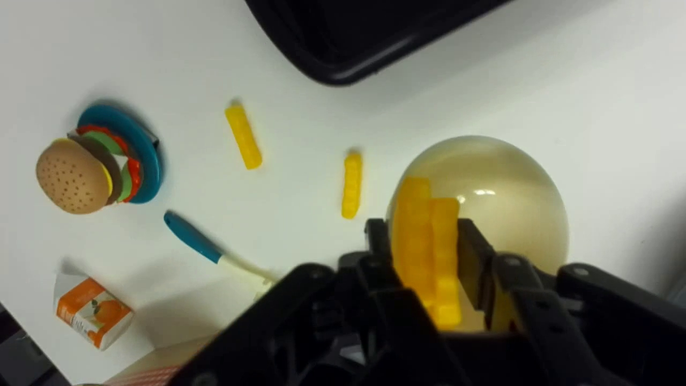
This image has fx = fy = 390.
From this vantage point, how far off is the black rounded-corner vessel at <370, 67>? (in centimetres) 24.6
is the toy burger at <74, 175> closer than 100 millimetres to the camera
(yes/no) no
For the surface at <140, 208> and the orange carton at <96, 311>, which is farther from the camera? orange carton at <96, 311>
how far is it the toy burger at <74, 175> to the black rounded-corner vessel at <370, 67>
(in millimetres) 264
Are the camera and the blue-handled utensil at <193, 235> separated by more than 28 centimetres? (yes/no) yes
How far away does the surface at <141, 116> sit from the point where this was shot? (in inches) 14.0
